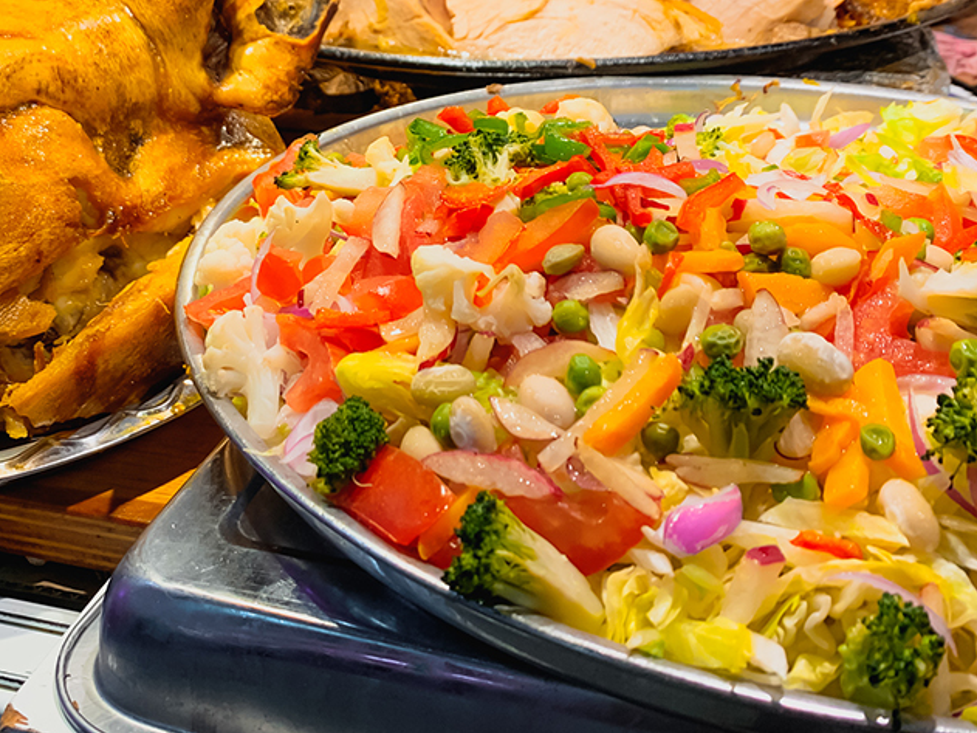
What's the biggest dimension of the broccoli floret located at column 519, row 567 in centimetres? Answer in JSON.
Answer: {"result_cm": 5.7}
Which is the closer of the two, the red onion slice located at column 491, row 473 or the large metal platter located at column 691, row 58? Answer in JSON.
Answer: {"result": "red onion slice"}
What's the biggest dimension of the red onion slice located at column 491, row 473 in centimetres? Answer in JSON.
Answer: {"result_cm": 4.8}
